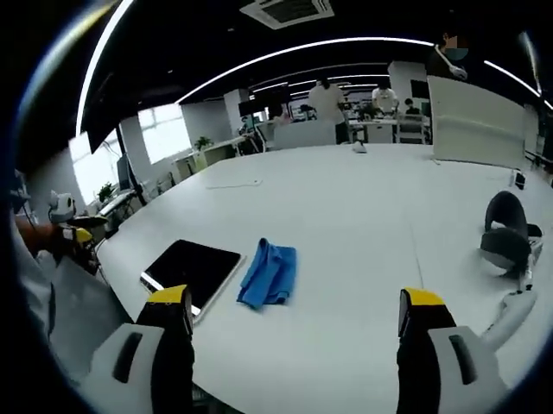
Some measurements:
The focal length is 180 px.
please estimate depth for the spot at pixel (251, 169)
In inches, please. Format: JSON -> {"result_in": 32.4}
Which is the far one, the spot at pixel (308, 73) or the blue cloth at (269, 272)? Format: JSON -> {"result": "spot at pixel (308, 73)"}
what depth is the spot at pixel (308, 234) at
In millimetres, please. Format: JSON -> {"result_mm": 324}
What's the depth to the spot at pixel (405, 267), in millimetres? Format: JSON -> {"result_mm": 206}
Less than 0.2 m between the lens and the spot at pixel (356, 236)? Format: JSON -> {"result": false}
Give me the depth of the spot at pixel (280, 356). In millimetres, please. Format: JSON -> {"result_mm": 144}
